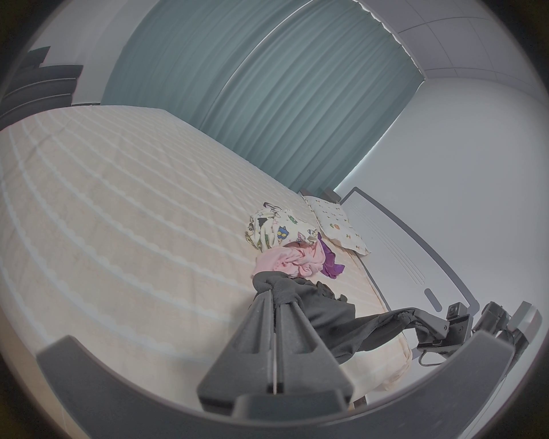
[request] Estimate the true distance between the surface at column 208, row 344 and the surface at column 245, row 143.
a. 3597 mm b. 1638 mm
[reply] b
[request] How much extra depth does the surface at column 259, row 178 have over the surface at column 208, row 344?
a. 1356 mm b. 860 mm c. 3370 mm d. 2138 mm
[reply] b
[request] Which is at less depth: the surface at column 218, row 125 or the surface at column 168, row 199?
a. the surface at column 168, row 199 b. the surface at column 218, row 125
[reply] a
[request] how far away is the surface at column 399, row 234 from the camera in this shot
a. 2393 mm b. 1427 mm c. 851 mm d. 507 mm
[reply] c
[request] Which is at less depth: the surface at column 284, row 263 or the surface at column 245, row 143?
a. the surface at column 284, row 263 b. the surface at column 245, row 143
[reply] a
